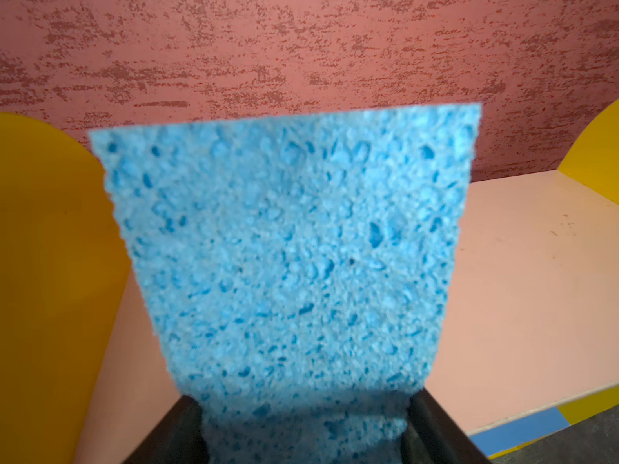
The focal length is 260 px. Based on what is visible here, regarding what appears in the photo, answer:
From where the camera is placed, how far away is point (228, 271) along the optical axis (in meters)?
0.062

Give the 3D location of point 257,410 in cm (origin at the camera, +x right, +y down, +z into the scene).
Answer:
(-1.5, 4.8, 7.7)

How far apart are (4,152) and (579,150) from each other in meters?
0.502

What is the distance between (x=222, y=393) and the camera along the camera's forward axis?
0.074 meters

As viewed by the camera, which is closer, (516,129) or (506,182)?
(506,182)

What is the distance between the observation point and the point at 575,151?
32.2 centimetres

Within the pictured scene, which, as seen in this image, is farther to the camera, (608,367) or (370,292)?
(608,367)

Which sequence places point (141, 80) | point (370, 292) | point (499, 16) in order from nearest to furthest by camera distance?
point (370, 292) → point (141, 80) → point (499, 16)

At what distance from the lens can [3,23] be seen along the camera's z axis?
10.39 inches

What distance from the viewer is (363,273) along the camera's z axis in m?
0.064

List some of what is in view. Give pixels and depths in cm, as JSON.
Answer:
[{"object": "yellow side panel", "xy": [12, 263], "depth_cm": 11.5}]

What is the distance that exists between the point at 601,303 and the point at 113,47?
51.0cm

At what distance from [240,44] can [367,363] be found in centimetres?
35.3

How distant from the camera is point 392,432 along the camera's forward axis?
0.268 ft

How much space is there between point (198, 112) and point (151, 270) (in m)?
0.347

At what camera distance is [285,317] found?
0.220ft

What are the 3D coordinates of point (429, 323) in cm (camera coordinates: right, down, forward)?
(3.1, 2.2, 7.0)

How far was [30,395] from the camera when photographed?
11.4cm
